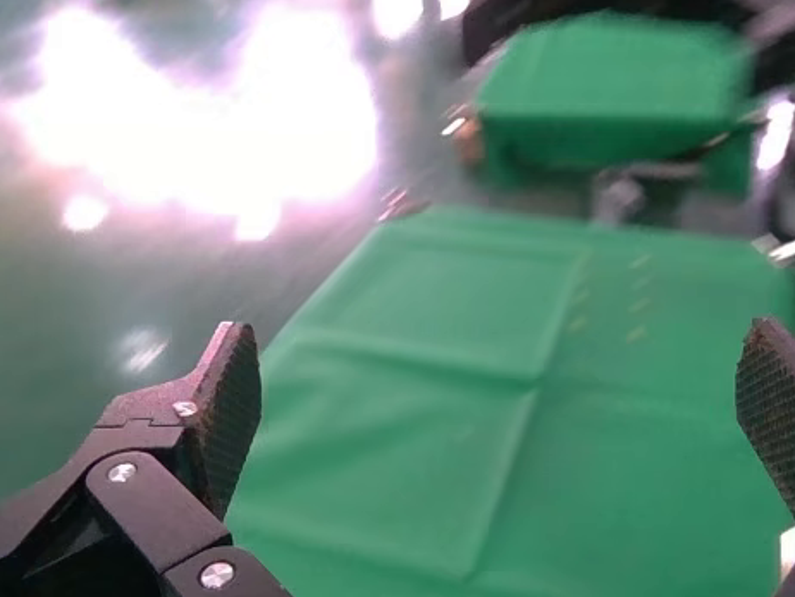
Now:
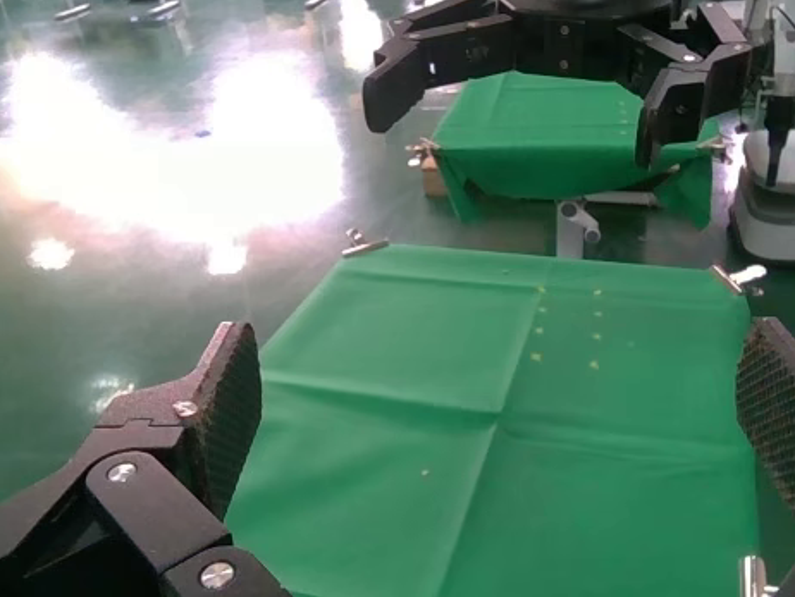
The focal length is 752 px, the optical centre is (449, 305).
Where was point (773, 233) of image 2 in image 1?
out of view
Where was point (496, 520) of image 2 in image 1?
[535, 484]
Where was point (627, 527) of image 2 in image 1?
[668, 495]
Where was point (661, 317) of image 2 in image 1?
[704, 288]
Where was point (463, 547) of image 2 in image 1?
[502, 509]
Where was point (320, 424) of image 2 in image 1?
[359, 383]
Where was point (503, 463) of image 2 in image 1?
[542, 428]
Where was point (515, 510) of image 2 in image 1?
[554, 474]
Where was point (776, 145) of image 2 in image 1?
out of view
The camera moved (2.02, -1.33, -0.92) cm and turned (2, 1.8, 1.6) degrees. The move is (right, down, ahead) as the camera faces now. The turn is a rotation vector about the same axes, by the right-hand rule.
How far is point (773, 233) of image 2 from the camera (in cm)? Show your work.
Match in image 1: out of view, so can't triangulate
Estimated depth ≈ 167.6 cm
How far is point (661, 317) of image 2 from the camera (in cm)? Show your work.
Match in image 1: (704, 288)
Lens distortion: small
Corrected for the turn = (704, 288) rotated by (-2, -1.8, -1.6) degrees = (678, 308)
Parallax in x = 678 - 661 = 17 px
Pixels from centre = 678 - 449 = 229 px
Depth = (focal length · move right - pixels from centre · move ahead) / parallax = (752 · 2.02 - 229 · (-0.92)) / 17 = (1519.04 - (-210.68)) / 17 = 1729.72 / 17 = 101.7 cm
